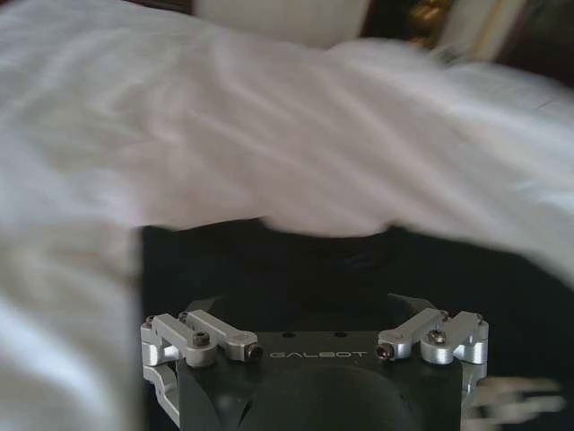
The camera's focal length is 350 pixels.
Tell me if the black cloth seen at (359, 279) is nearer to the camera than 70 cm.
yes
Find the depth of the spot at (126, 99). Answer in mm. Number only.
543
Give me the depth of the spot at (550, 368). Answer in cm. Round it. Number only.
32
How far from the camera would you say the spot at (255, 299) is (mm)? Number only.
295
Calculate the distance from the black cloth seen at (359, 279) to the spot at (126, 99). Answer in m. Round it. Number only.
0.45
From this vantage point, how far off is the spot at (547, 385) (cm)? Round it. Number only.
31
